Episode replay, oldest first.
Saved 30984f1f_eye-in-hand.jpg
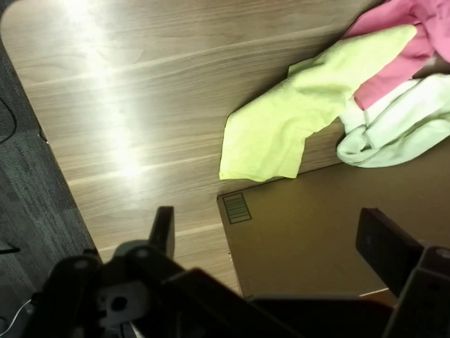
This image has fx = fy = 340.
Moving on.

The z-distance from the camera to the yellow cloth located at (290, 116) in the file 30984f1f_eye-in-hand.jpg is fifty-five centimetres.
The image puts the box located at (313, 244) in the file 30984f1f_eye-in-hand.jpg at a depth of fifty-one centimetres.
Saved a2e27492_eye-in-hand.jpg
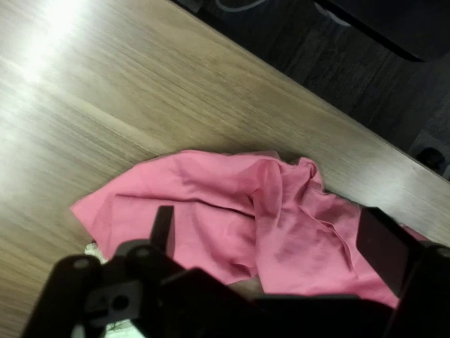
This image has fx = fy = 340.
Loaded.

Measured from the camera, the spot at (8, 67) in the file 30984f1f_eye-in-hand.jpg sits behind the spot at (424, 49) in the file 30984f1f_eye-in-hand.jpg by fifty-nine centimetres.
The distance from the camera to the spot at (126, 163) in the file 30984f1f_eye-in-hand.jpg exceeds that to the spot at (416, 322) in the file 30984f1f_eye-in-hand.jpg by fifty centimetres.
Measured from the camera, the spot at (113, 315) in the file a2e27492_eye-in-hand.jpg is eleven centimetres away.
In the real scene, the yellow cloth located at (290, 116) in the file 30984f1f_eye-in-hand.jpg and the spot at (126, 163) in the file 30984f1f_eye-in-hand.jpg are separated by twenty-eight centimetres, point to point.
